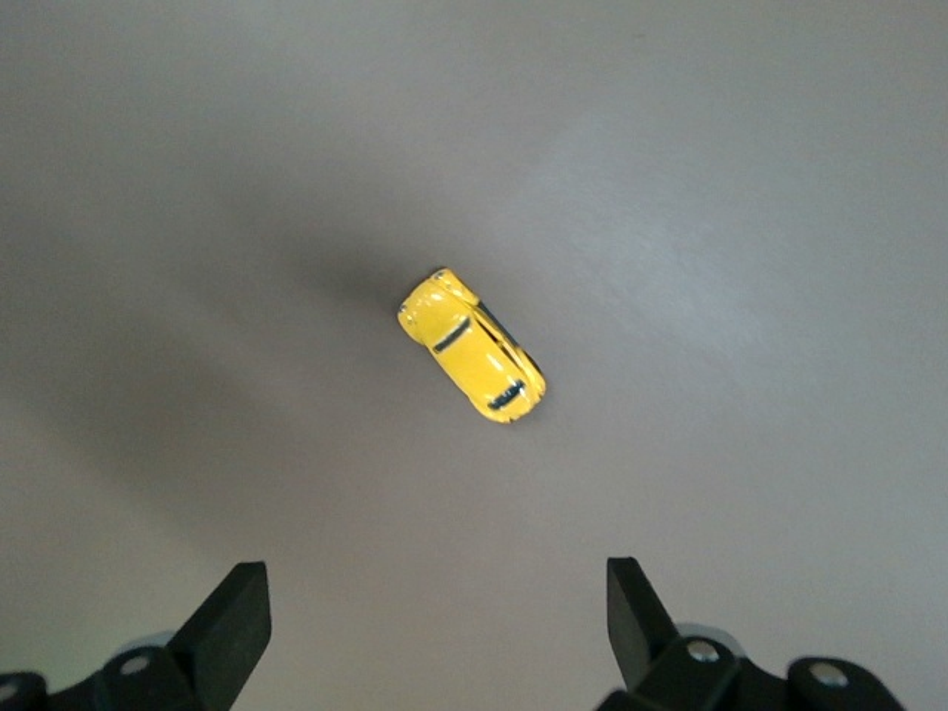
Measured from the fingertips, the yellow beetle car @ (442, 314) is one hundred ninety-three millimetres away.
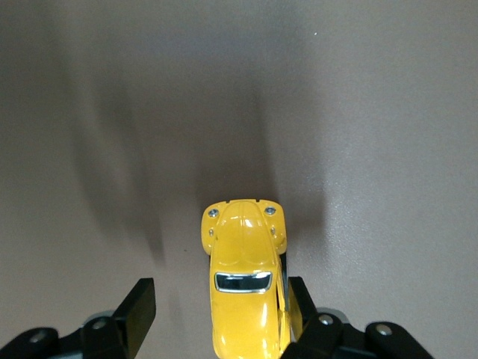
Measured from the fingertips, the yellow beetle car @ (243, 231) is forty-three millimetres away.
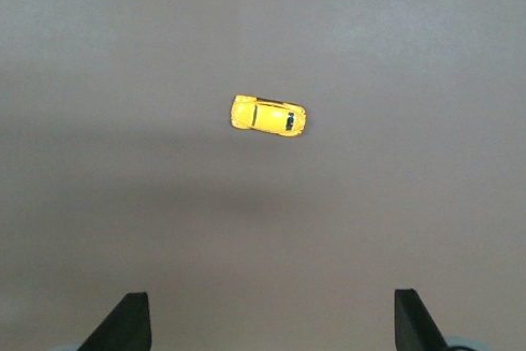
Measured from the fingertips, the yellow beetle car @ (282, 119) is four hundred twenty-one millimetres away.
